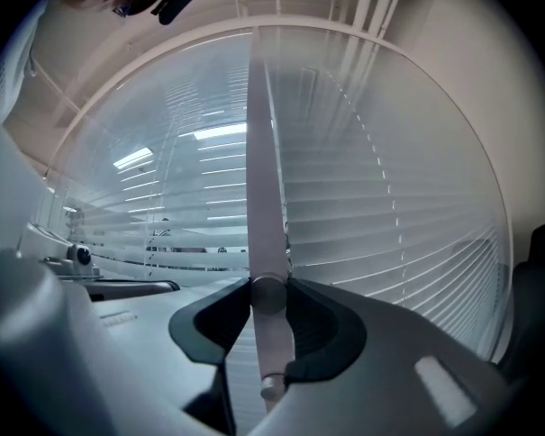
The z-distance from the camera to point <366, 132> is 17.5 cm.
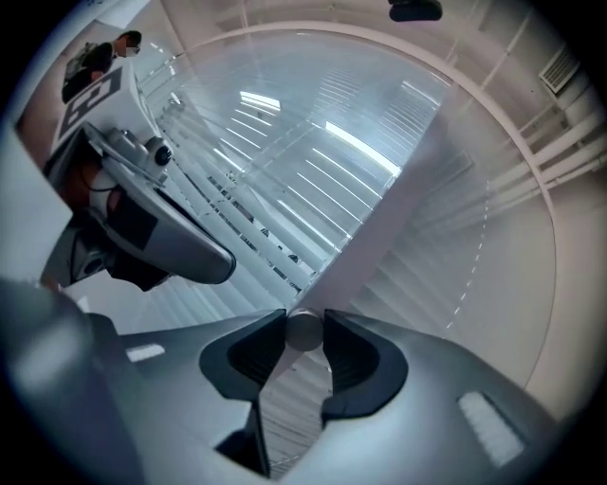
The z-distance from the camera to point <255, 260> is 15.5 cm.
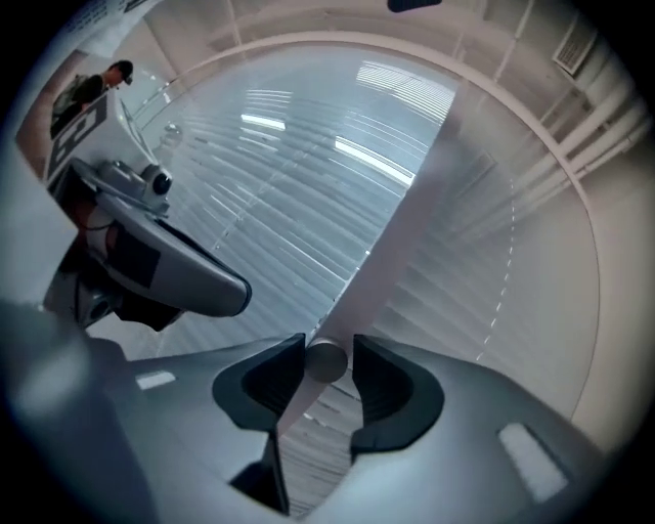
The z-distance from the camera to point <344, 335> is 11.2 cm.
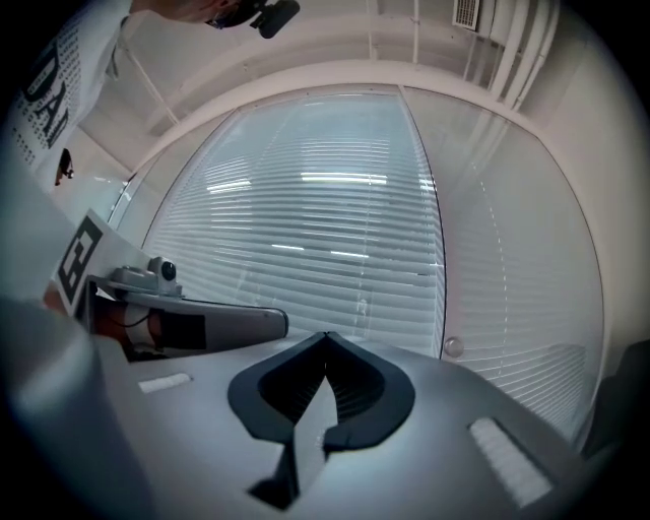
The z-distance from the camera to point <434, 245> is 27.2 cm.
